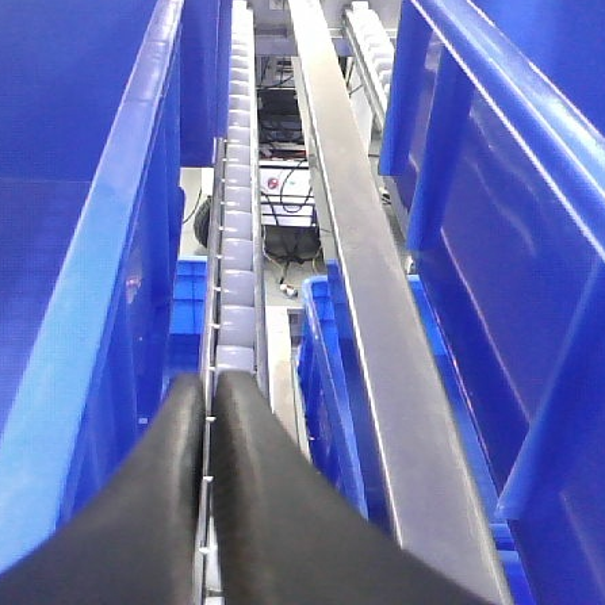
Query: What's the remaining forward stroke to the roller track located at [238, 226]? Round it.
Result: About 37 centimetres.
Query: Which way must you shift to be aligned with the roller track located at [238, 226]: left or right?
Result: Right.
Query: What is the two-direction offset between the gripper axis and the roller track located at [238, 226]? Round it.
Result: Right: 3 centimetres, down: 10 centimetres.
